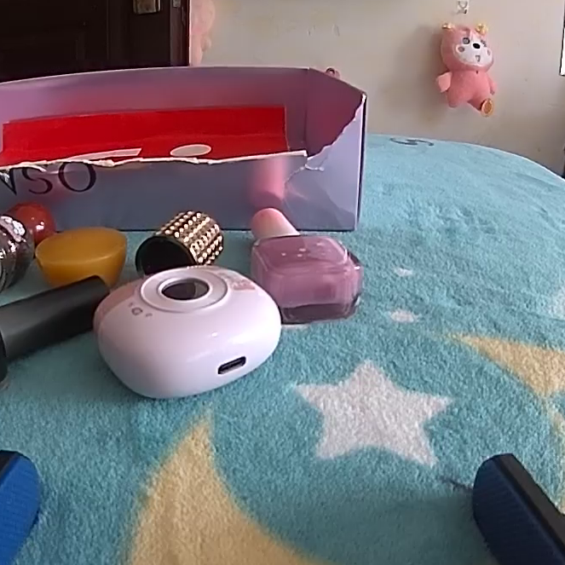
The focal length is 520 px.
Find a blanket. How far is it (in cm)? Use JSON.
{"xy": [554, 317], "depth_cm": 17.6}
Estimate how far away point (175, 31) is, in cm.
93.7
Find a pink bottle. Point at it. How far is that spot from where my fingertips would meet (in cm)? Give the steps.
Where the fingertips would meet: at (260, 455), depth ~ 12.9 cm
Pink bottle: at (307, 274), depth ~ 17.0 cm
Forward = object depth - fingertip depth = 17.0 - 12.9 = 4.1 cm
Right of the fingertips ~ 1.6 cm
Down from the fingertips ~ -4.8 cm
Distance = sqrt(forward**2 + right**2 + down**2) = sqrt(4.1**2 + 1.6**2 + (-4.8)**2) = 6.5 cm
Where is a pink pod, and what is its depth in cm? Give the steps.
Pixel: (187, 330)
Opposite edges: (104, 360), (270, 298)
Size in the image = sqrt((270 - 104)**2 + (360 - 298)**2) = 177 px
Actual size ~ 4.8 cm
Distance = focal length * actual size / size in the image = 520 * 4.8 / 177 = 14.1 cm
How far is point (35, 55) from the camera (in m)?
1.03
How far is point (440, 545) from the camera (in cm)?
9.6
